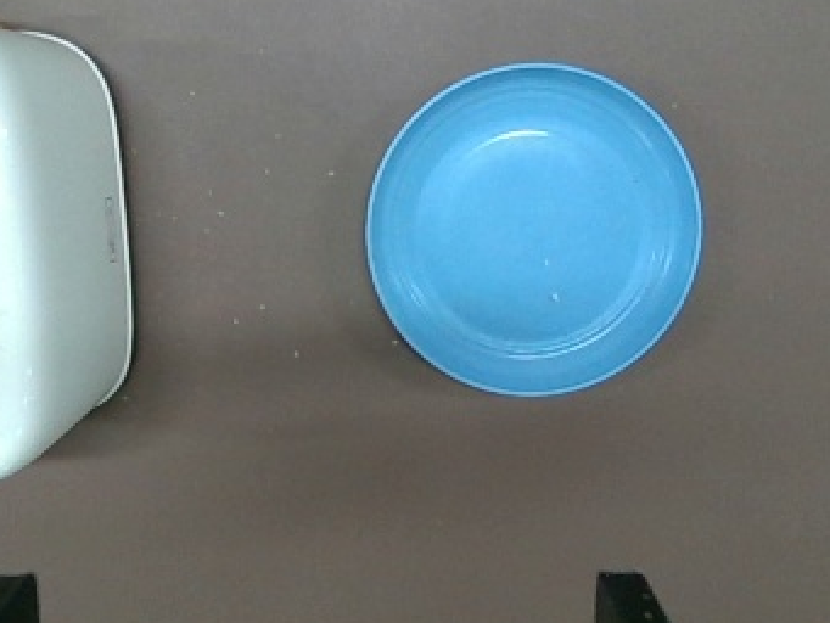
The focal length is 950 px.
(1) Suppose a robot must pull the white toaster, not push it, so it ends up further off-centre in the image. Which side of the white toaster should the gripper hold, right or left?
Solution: left
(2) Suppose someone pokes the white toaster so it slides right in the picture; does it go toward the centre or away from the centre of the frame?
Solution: toward the centre
